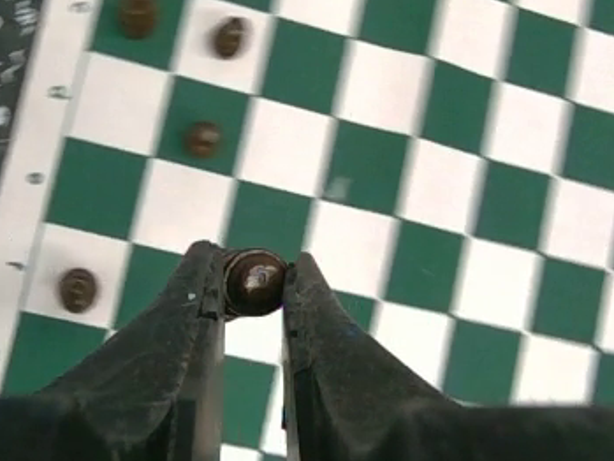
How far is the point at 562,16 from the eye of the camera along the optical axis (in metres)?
0.362

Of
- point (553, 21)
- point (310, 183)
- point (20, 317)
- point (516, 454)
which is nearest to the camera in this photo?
point (516, 454)

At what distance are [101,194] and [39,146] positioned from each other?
32mm

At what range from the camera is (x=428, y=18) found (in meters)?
0.346

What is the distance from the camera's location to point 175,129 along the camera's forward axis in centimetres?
32.0

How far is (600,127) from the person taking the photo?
1.205 feet

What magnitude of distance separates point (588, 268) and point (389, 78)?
0.130 metres

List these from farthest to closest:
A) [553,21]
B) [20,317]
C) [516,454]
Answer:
[553,21], [20,317], [516,454]

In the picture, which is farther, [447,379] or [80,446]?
[447,379]

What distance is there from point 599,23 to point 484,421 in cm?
37.4

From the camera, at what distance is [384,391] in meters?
0.082

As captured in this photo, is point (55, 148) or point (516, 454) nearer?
point (516, 454)

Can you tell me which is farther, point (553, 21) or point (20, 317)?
point (553, 21)

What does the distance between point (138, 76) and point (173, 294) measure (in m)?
0.221

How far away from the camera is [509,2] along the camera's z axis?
0.355 metres

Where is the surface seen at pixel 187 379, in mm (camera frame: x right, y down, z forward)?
(-13, 16, 85)

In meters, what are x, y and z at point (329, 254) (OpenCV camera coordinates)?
(0.009, 0.010, 0.336)

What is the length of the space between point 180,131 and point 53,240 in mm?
69

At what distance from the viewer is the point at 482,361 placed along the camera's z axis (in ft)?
1.162

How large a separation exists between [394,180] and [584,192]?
9.5 cm

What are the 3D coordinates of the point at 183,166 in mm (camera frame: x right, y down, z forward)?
(-53, -28, 321)

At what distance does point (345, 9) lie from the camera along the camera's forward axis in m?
0.337

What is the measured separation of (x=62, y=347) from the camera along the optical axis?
0.311 metres
